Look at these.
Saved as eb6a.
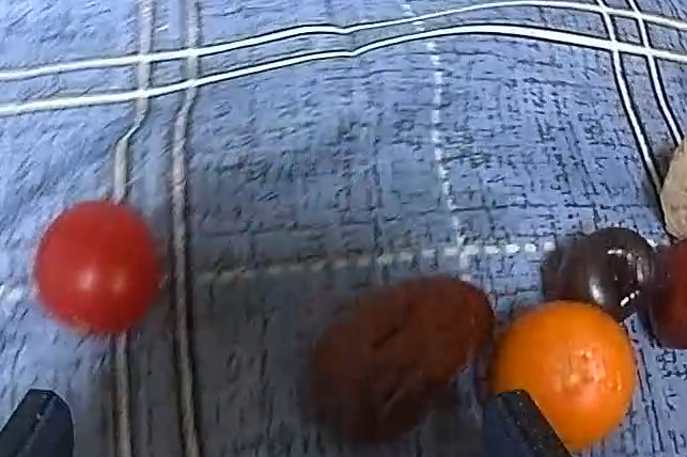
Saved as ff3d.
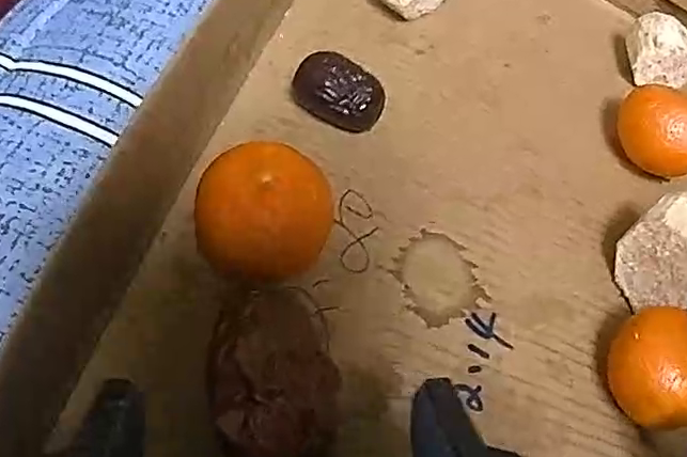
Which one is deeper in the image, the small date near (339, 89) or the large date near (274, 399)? the small date
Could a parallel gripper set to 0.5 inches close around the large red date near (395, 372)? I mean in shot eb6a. nope
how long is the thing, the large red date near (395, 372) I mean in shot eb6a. ~1.7 inches
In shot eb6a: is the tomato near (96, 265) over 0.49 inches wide yep
